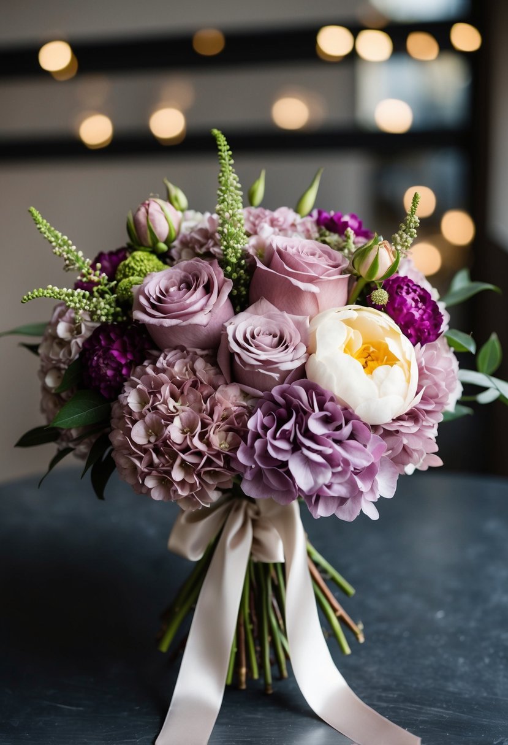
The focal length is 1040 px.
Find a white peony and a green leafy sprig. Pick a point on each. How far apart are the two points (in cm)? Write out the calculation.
White peony: at (363, 362), depth ≈ 66.0 cm
Green leafy sprig: at (231, 223), depth ≈ 70.1 cm
Gap across the image ≈ 12.7 cm
Depth gap = 70.1 − 66.0 = 4.1 cm
Distance = √(gap across the image² + depth gap²) = √(12.7² + 4.1²) = 13.3 cm
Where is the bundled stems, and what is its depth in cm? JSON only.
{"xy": [263, 614], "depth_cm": 76.6}
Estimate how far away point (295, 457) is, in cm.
63.5
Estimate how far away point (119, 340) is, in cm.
69.9
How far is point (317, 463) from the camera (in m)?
0.635
